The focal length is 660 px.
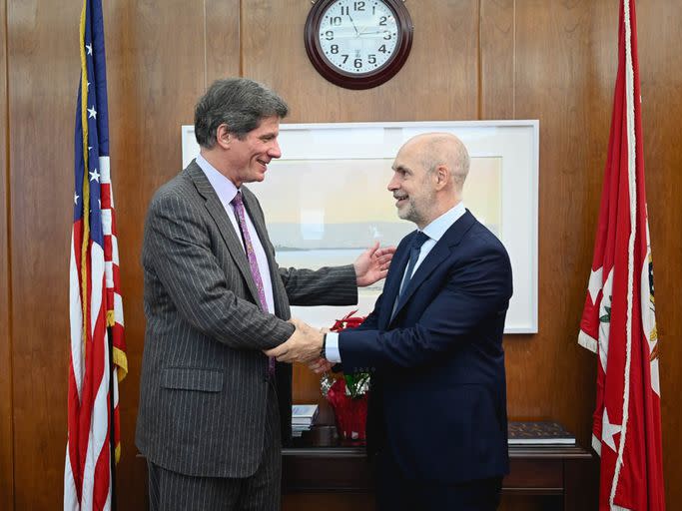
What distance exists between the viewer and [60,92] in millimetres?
2847

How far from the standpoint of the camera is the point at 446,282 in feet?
6.70

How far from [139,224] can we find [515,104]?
67.8 inches

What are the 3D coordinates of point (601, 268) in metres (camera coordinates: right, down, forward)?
(1.03, 0.05, 2.60)

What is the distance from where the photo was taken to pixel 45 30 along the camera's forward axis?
112 inches

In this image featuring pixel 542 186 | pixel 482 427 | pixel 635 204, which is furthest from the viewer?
pixel 542 186

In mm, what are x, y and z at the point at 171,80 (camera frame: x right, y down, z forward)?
(-738, -761, 2851)

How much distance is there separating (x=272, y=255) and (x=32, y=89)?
1445 mm

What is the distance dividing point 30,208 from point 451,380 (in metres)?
1.99

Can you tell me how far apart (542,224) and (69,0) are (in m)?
2.26

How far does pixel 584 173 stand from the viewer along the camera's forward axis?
2.85 metres

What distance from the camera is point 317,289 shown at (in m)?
2.61

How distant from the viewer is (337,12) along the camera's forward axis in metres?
2.82

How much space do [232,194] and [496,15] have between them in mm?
1488

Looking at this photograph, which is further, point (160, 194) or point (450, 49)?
point (450, 49)

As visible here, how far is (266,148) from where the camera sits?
215 cm

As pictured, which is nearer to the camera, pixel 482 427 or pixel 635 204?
pixel 482 427

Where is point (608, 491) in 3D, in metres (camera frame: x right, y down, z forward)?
(1.00, 0.88, 2.46)

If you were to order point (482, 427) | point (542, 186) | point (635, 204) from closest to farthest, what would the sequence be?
point (482, 427) < point (635, 204) < point (542, 186)

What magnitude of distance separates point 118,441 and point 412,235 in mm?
1370

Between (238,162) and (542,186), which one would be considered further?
(542,186)

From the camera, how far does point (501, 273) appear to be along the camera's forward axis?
6.63 ft

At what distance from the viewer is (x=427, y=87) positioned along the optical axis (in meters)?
2.85
